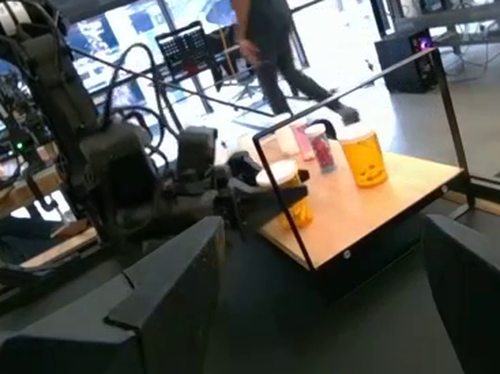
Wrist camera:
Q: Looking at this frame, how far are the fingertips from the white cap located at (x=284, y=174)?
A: 343 mm
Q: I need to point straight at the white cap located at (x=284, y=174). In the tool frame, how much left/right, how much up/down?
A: left: 20 mm, down: 114 mm
